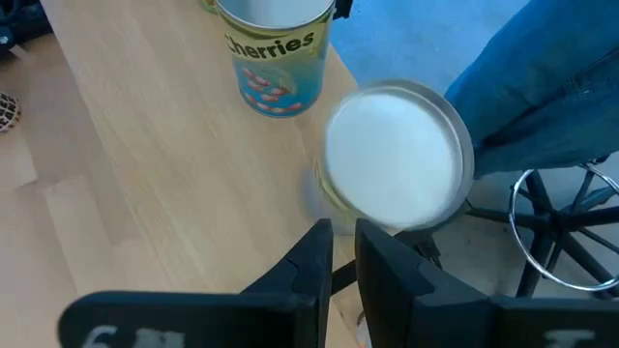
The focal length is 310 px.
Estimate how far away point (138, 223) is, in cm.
21.7
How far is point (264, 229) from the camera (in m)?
0.220
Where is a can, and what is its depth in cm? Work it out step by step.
Location: (392, 178)
Endpoints: (318, 157), (473, 157)
Size in pixels = 473 - 318 = 155 px
Physical size ~ 7.4 cm
Depth = focal length * physical size / size in pixels = 310 * 7.4 / 155 = 14.8 cm
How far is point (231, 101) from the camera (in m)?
0.247
